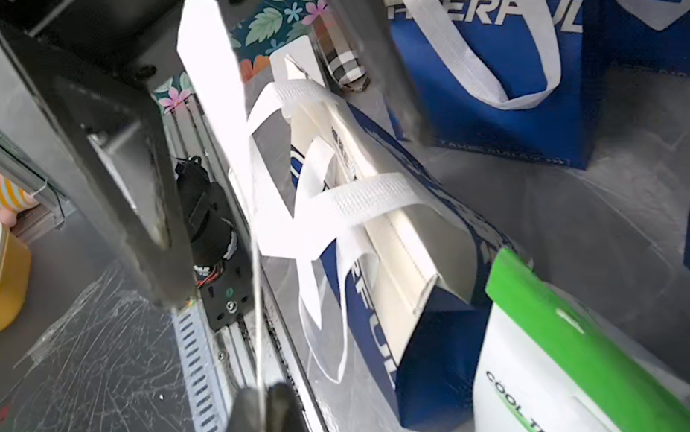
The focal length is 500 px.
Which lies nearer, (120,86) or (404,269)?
(120,86)

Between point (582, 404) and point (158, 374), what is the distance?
47.9 cm

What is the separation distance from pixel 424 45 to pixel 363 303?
0.251 m

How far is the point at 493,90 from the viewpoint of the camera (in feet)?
1.546

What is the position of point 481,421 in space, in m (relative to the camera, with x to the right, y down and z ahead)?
(0.074, 0.108, 0.335)

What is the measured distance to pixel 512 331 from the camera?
0.847 feet

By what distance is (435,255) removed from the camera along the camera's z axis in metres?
0.276

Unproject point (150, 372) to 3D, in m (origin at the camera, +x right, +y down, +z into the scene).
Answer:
(-0.231, 0.170, 0.594)

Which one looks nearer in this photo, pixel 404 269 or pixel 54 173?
pixel 54 173

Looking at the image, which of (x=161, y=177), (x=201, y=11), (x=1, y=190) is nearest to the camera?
(x=201, y=11)

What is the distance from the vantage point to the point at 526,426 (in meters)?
0.286

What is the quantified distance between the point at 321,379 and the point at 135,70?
42.3 centimetres

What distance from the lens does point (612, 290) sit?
478mm

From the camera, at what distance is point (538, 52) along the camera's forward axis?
0.437 m

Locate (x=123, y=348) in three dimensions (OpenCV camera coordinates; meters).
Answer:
(-0.281, 0.156, 0.624)

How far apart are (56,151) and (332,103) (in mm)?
229

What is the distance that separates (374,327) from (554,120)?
10.21 inches

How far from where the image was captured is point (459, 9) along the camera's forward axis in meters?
0.447

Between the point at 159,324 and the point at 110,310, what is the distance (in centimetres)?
9.6

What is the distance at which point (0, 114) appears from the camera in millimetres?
114

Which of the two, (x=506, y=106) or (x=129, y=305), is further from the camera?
(x=129, y=305)

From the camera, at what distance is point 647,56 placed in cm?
51.4

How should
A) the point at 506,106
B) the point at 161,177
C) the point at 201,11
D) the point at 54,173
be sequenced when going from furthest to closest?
the point at 506,106
the point at 161,177
the point at 54,173
the point at 201,11
